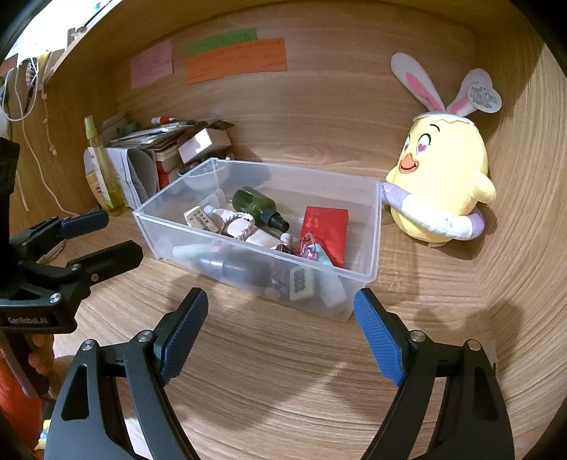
Q: which one is more distant pixel x=136, y=348 or pixel x=133, y=76
A: Pixel x=133, y=76.
Q: what depth is pixel x=295, y=410 at
Measure in inches. No need to be exact. Don't use digits.
A: Five inches.
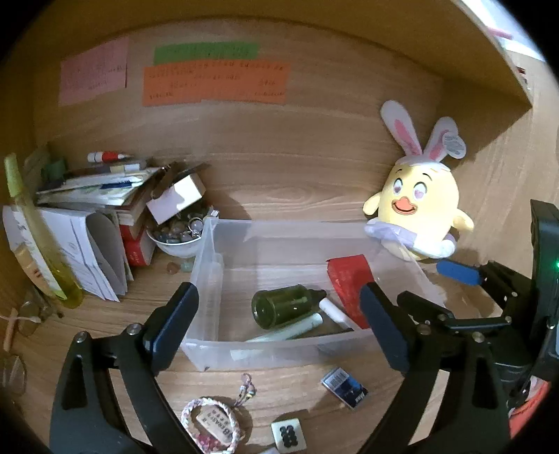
Q: which one is more distant pixel x=204, y=277 or pixel x=138, y=152
A: Pixel x=138, y=152.
Q: what depth is pixel x=172, y=73 at
Measure in inches. No need to be exact. Don't use digits.
A: Eight inches.
